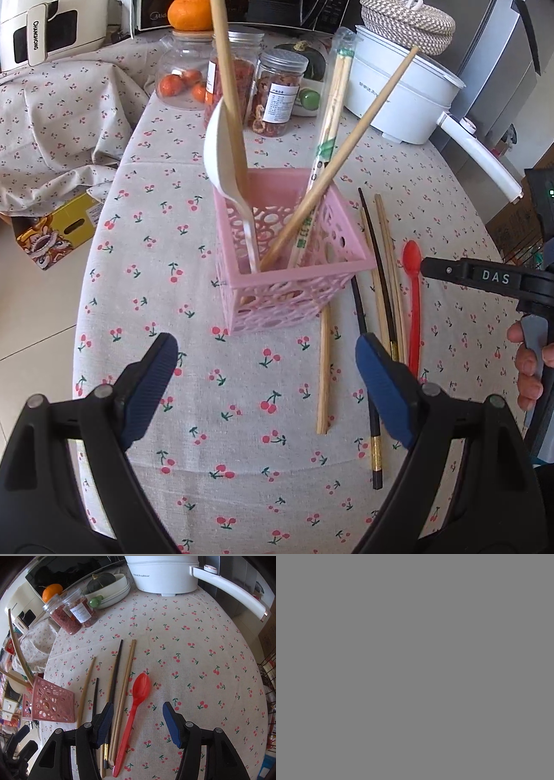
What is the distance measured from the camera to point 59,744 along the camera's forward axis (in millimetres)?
47

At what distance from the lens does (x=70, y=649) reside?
24.5 cm

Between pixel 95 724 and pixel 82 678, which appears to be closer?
pixel 95 724

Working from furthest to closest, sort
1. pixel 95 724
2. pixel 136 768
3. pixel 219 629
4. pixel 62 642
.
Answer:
pixel 62 642 > pixel 219 629 > pixel 136 768 > pixel 95 724

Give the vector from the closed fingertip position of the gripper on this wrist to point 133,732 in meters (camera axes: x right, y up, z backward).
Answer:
(-0.009, -0.046, -0.015)

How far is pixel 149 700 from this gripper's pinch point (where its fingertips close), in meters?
0.03

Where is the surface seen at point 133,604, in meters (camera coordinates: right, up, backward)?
(-0.015, 0.208, -0.251)

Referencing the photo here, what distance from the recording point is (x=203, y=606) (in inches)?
7.76

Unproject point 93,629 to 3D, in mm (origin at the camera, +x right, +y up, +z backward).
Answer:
(-121, 130, -248)

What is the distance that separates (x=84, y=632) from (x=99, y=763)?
317 millimetres

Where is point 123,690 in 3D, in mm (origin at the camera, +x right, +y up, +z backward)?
(-25, -21, -168)

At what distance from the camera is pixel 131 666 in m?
0.18

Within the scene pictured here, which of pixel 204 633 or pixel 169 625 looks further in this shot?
pixel 169 625

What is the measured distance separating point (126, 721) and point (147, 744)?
0.05m

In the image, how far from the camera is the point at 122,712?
0.16 metres

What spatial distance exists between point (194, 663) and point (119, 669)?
0.13m

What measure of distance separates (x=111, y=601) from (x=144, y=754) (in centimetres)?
36.5

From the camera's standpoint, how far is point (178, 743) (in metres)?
0.06

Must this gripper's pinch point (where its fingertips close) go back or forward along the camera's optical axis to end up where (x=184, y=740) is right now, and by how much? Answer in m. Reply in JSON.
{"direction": "back", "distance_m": 0.068}

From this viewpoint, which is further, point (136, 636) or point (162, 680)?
point (136, 636)

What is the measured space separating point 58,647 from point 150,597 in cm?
33.6

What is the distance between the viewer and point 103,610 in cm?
27.4

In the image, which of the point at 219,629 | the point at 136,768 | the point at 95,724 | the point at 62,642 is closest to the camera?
the point at 95,724

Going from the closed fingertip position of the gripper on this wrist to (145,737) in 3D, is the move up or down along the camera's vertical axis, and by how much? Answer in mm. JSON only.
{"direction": "down", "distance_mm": 51}

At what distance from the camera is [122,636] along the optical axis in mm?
213

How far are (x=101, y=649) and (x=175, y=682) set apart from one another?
16.5 centimetres

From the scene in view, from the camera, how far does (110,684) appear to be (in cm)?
17.7
